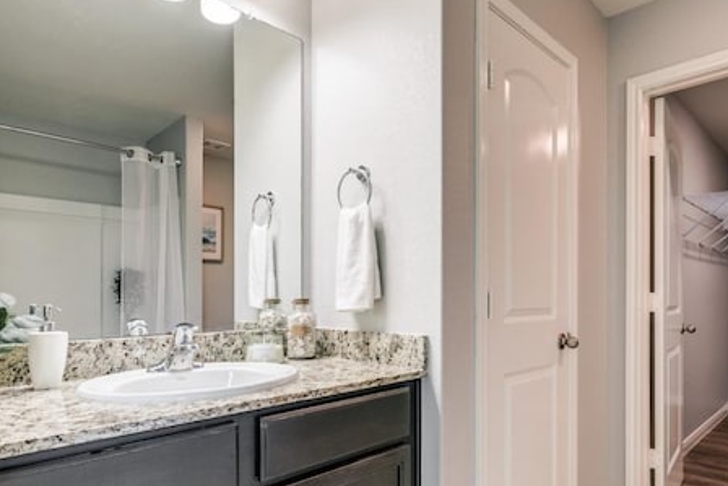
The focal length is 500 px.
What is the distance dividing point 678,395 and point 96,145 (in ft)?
9.15

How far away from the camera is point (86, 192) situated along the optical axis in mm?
1445

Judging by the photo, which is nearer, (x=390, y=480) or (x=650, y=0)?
(x=390, y=480)

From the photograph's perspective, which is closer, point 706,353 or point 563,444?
point 563,444

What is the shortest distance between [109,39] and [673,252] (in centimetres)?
255

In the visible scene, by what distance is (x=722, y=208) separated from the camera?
3604 millimetres

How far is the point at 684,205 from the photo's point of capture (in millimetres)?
3331

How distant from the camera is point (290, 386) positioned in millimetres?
1233

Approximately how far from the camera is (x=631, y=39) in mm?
2321

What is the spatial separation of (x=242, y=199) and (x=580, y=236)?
140 cm

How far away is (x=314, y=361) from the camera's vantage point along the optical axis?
1652 millimetres

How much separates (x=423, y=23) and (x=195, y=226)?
38.4 inches

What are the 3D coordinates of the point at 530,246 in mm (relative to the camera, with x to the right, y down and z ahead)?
(614, 15, 1803)

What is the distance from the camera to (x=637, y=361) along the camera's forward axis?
2.17 metres

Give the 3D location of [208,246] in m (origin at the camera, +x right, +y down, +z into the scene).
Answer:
(-0.52, 0.02, 1.72)

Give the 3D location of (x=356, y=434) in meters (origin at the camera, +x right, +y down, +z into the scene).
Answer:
(-0.02, 0.50, 1.27)

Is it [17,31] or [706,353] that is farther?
[706,353]

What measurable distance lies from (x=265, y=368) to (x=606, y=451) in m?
1.72

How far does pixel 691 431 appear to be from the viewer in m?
3.34

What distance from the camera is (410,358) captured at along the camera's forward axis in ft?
4.89

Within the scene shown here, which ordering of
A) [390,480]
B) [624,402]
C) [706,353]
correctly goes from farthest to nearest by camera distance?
1. [706,353]
2. [624,402]
3. [390,480]

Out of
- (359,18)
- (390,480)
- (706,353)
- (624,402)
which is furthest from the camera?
(706,353)

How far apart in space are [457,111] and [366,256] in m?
0.53
